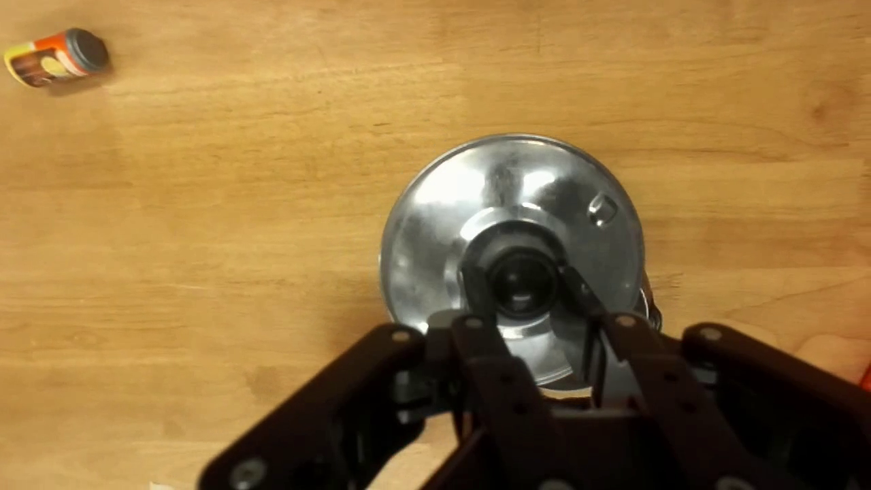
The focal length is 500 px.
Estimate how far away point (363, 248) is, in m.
0.379
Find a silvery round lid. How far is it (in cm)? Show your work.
Location: (515, 179)
Edges: (382, 241), (637, 215)
Size in pixels = √((637 − 382)² + (241 − 215)²) = 256 px
Physical size ≈ 9.0 cm
Distance from the camera = focal length × physical size / size in pixels = 500 × 9.0 / 256 = 17.6 cm
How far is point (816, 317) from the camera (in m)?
0.369
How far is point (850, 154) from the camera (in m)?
0.333
